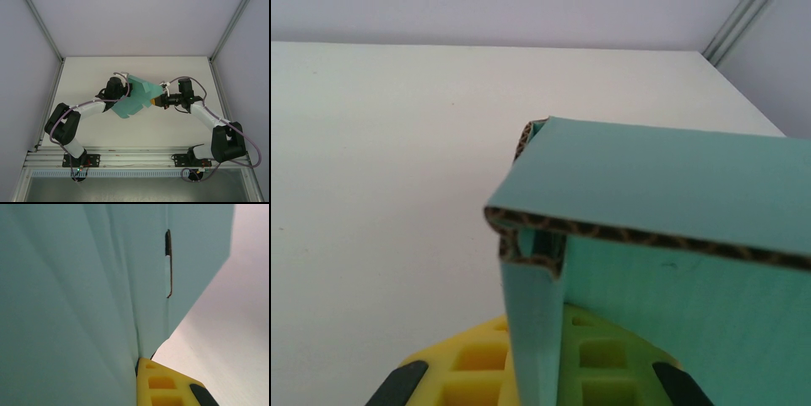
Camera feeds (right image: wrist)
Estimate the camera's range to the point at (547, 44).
47.5 cm
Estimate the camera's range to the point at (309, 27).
33.8 cm
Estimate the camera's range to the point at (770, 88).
57.7 cm
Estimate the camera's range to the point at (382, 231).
24.4 cm
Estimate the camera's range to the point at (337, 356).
19.2 cm
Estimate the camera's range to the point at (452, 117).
33.4 cm
